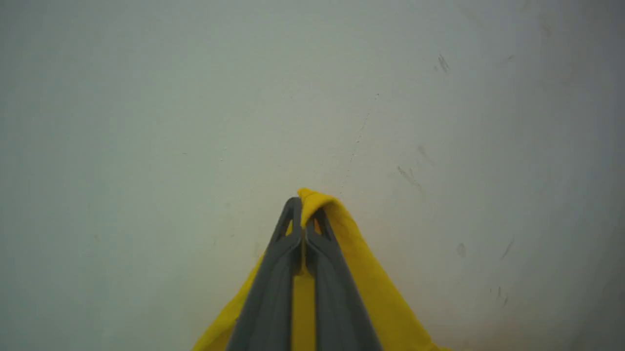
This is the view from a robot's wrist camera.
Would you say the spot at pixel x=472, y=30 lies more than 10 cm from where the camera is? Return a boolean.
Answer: True
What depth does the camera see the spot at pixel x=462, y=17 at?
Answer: I'd say 19.5 cm.
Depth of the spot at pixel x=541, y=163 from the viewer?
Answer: Roughly 22.3 cm from the viewpoint.
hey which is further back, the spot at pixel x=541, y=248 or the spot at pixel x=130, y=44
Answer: The farther one is the spot at pixel x=541, y=248.
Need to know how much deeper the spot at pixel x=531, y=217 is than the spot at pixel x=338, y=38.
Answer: The spot at pixel x=531, y=217 is 4.5 cm farther back.
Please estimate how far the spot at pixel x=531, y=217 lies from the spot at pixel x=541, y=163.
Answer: I get 5.5 cm.
